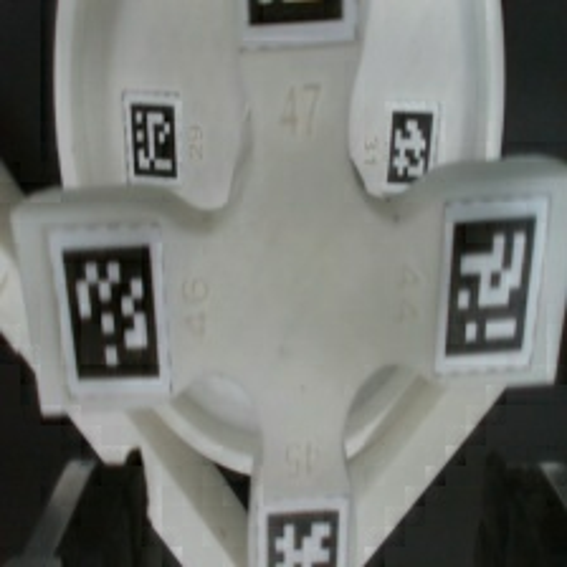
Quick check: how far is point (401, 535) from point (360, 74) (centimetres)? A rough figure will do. 17 cm.
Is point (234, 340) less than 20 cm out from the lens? Yes.
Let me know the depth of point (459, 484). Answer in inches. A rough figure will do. 10 in.
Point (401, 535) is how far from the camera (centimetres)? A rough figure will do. 26 cm.
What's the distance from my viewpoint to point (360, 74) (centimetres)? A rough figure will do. 19 cm.
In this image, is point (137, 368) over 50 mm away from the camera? Yes.
